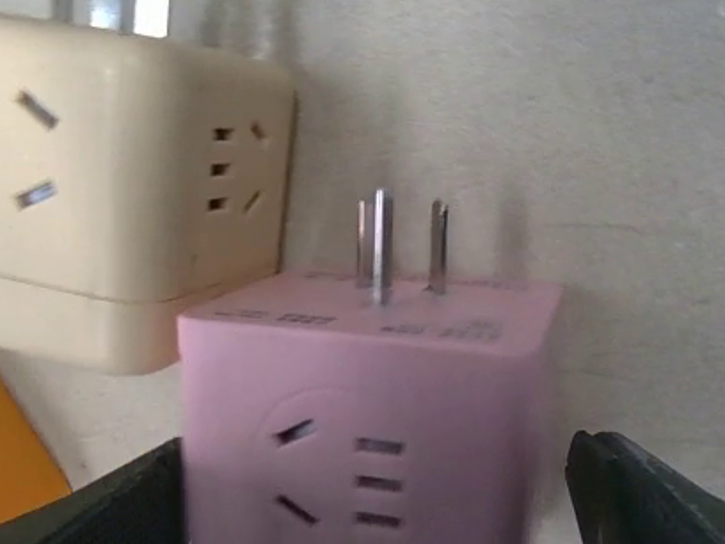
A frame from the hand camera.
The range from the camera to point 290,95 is seven inches.
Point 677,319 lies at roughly six inches from the camera.
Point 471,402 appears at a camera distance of four inches.
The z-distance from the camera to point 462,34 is six inches.
